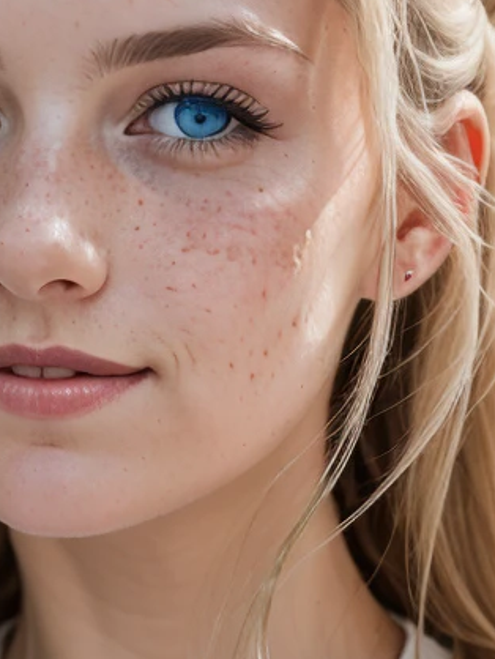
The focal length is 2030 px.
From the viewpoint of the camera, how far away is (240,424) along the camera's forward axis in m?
1.51

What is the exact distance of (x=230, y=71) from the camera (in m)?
1.49

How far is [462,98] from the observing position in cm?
169

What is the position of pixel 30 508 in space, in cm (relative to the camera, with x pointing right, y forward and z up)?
(-16, 148, -13)

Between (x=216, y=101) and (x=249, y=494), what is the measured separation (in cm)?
33

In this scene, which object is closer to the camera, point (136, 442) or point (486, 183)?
point (136, 442)

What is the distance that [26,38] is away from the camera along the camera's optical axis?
147 centimetres

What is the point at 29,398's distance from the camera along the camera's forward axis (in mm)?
1472

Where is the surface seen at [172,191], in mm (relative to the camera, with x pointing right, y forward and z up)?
(-54, 1479, 99)

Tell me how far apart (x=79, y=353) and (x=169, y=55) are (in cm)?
22

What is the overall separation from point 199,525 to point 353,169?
12.1 inches

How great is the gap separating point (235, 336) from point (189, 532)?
21cm

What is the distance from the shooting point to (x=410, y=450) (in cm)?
168

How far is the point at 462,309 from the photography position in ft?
5.61

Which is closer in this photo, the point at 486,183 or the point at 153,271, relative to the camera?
the point at 153,271

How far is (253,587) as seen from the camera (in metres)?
1.67

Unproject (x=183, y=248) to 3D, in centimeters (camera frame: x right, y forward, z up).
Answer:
(-5, 147, 6)

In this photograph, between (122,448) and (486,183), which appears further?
(486,183)

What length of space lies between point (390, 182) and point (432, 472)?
11.4 inches

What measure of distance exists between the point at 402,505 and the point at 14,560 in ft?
1.28

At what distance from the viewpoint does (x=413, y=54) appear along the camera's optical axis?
63.4 inches
